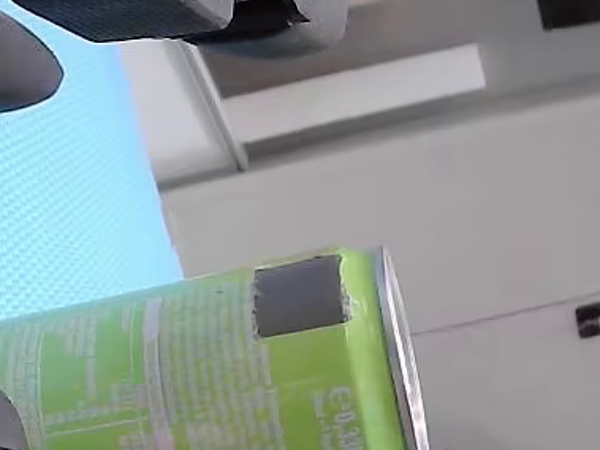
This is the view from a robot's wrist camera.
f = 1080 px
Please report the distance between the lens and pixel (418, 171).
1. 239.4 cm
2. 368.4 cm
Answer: 1
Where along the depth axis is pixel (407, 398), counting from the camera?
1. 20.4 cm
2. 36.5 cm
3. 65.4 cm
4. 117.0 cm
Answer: 1
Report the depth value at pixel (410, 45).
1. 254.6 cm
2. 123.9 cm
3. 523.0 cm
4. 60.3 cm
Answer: 1
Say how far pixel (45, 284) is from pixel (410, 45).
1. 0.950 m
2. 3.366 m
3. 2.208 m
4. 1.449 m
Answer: 3
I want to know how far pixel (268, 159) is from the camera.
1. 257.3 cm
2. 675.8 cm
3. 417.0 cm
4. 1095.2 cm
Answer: 1
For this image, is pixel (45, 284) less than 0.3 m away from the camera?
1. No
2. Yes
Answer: 1
